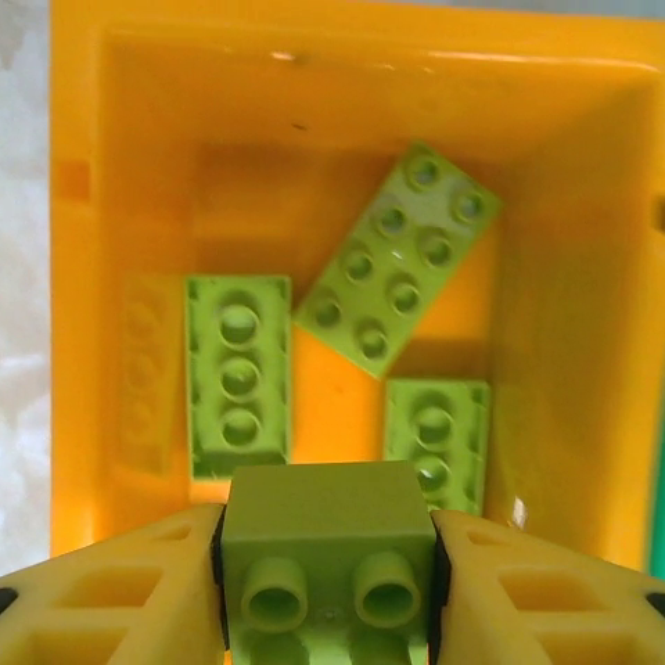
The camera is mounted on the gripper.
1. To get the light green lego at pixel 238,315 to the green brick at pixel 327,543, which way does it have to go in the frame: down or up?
down
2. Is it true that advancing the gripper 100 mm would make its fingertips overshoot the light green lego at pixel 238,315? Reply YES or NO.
YES
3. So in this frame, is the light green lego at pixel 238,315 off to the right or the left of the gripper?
left
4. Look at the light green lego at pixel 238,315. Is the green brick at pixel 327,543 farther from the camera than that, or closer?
closer
